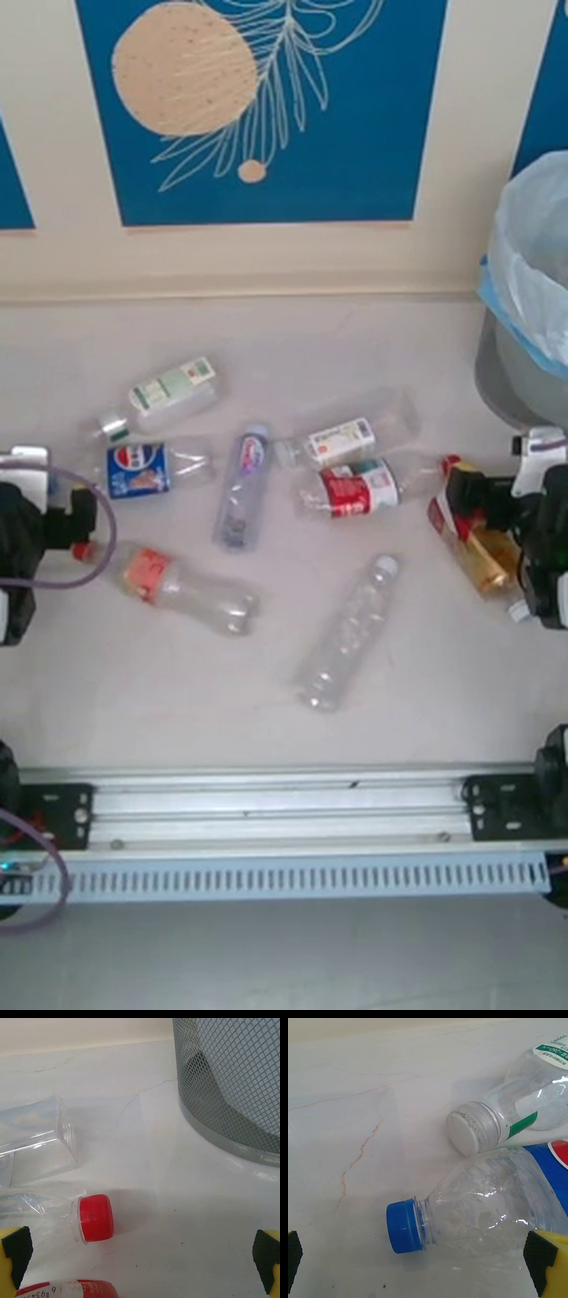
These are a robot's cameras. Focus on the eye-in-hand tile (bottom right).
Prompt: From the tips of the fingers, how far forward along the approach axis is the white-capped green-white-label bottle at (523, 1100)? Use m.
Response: Still 0.101 m.

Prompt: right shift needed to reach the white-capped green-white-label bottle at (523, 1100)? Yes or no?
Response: yes

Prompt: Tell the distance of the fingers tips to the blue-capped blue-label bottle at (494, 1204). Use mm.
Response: Around 60 mm to the blue-capped blue-label bottle at (494, 1204).

